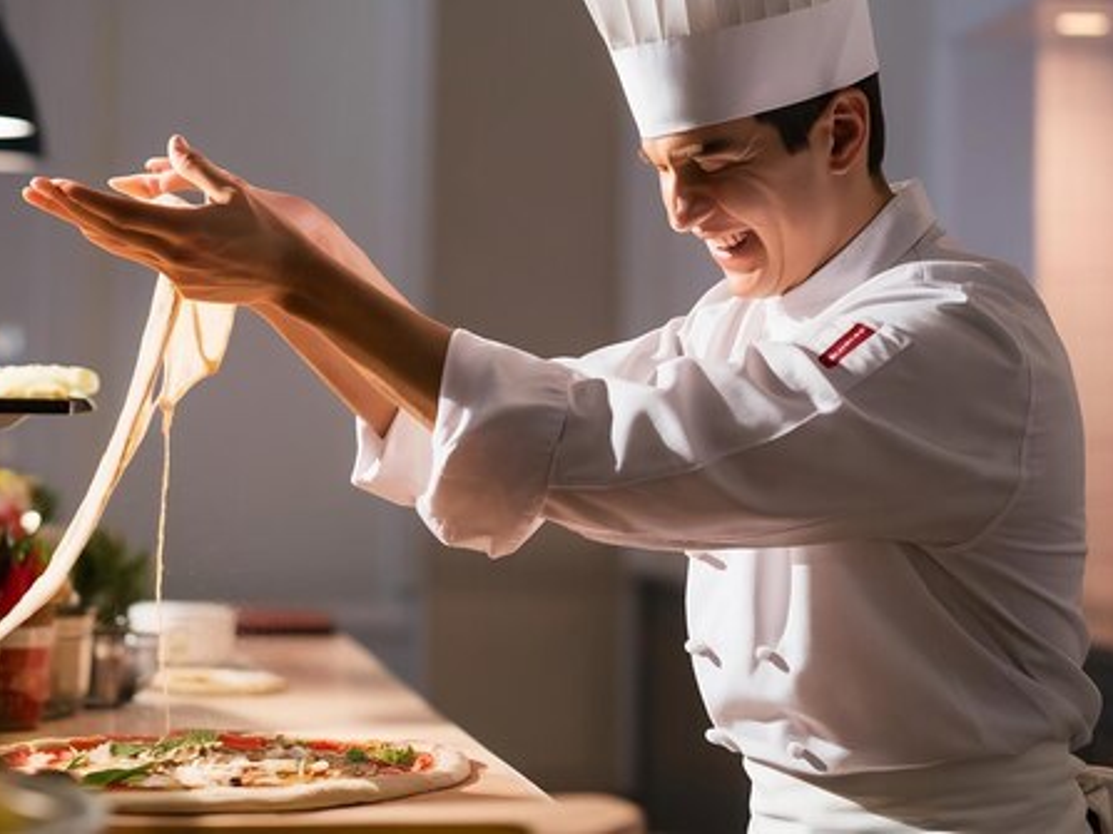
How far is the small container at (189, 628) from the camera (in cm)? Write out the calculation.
Edges: (129, 626), (237, 626)
Actual size ≈ 17.1 cm
Size in the image = 237 - 129 = 108 px
Focal length ≈ 2010 px
Distance from the camera = focal length * actual size / size in the image = 2010 * 17.1 / 108 = 318.2 cm
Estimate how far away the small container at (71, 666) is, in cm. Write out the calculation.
Edges: (75, 613), (66, 717)
Actual size ≈ 13.8 cm
Size in the image = sqrt((75 - 66)^2 + (717 - 613)^2) = 104 px
Distance from the camera = focal length * actual size / size in the image = 2010 * 13.8 / 104 = 266.7 cm
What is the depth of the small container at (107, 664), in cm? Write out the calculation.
Edges: (115, 629), (107, 708)
Actual size ≈ 11.0 cm
Size in the image = sqrt((115 - 107)^2 + (708 - 629)^2) = 79 px
Distance from the camera = focal length * actual size / size in the image = 2010 * 11.0 / 79 = 279.9 cm
